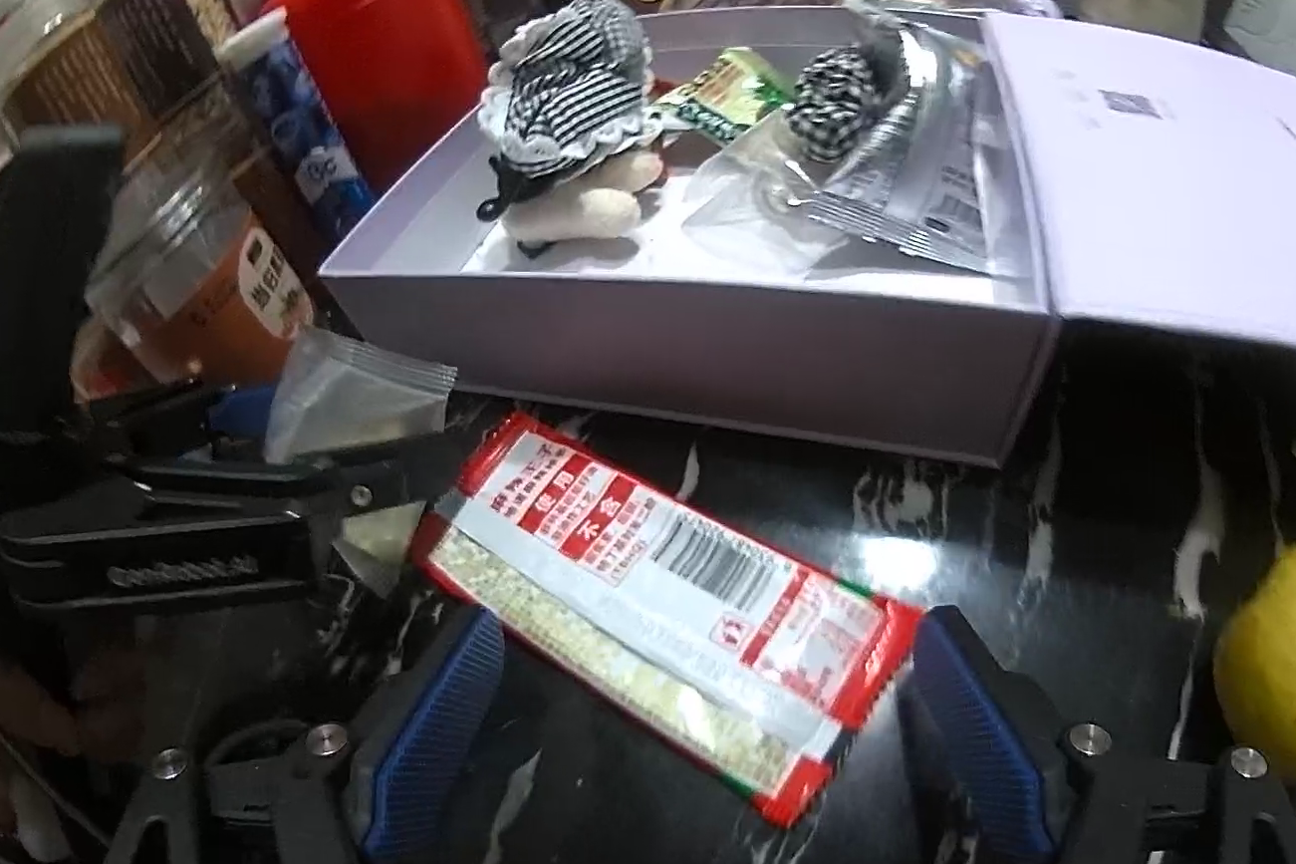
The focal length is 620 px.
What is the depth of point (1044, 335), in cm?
11.6
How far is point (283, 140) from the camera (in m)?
0.20
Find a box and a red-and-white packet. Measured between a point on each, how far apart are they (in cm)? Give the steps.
Box: pixel (1177, 185), depth ≈ 12.1 cm
Red-and-white packet: pixel (679, 608), depth ≈ 14.3 cm
Gap in the image plane ≈ 17.5 cm
Depth gap = 14.3 - 12.1 = 2.2 cm
Straight-line distance = √(gap in the image plane² + depth gap²) = √(17.5² + 2.2²) = 17.6 cm
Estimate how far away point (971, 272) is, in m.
0.20
